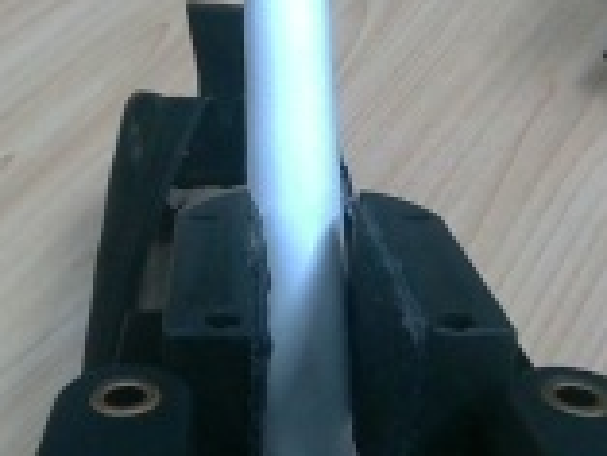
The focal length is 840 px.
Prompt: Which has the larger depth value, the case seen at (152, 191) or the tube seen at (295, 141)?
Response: case

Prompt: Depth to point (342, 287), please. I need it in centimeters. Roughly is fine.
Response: 11

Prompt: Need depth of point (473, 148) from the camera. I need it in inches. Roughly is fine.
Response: 13

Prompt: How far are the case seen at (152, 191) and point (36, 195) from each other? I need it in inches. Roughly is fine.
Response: 4

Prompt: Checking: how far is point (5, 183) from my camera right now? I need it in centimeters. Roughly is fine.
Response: 31

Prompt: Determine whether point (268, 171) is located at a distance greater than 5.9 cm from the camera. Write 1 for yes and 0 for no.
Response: 1

